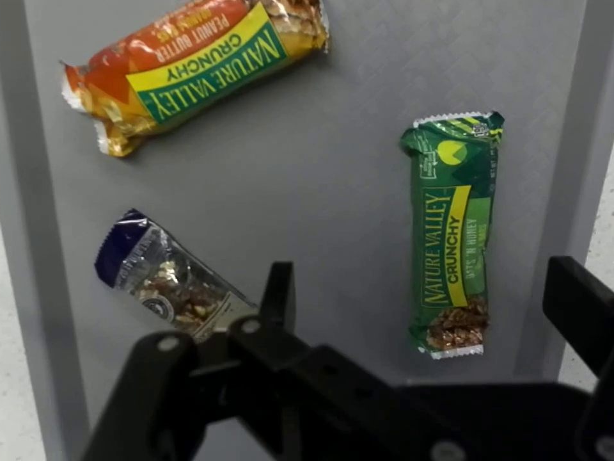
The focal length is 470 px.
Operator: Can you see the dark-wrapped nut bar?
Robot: Yes.
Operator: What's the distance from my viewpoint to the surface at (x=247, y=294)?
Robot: 27.0 centimeters.
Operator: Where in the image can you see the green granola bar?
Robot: (x=453, y=236)
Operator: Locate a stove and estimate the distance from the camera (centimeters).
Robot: No stove visible.
